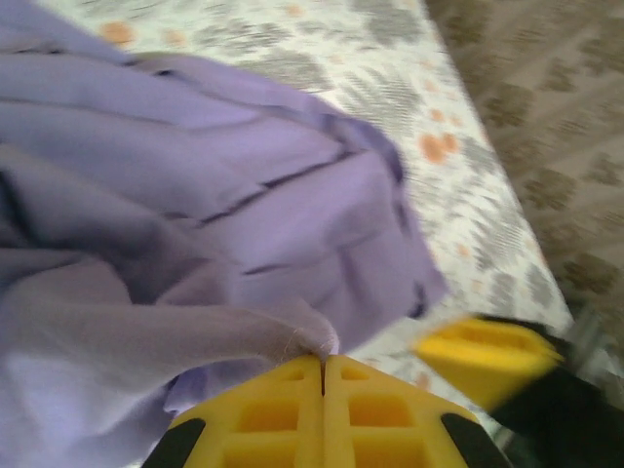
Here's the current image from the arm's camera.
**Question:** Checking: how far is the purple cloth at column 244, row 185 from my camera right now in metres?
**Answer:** 0.292

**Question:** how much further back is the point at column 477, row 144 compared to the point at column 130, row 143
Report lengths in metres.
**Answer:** 0.290

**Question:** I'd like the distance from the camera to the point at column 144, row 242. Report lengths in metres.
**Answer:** 0.221

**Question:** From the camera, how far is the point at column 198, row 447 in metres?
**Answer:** 0.056

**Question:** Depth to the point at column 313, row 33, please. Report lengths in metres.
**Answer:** 0.409

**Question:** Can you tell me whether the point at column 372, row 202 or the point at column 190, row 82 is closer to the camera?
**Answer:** point at column 190, row 82

